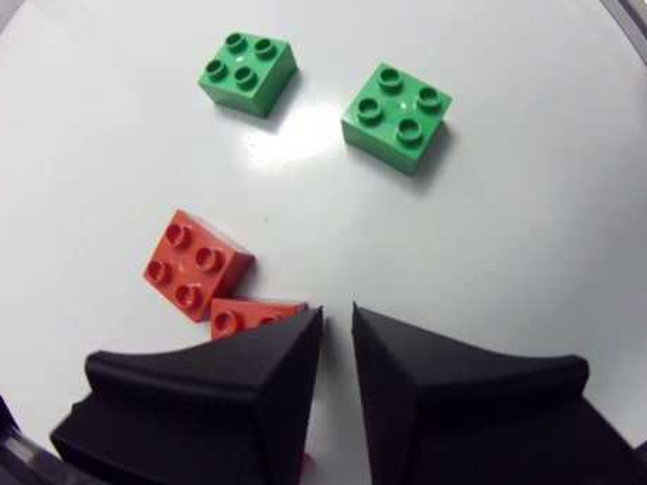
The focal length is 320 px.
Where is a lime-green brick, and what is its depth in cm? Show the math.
Location: (392, 119)
Opposite edges: (356, 96), (431, 137)
Size in the image = sqrt((431 - 356)^2 + (137 - 96)^2) = 85 px
True size: about 3.0 cm
Distance = focal length * true size / size in the image = 320 * 3.0 / 85 = 11.3 cm
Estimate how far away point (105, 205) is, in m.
0.137
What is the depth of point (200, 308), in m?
0.106
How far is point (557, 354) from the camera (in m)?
0.106
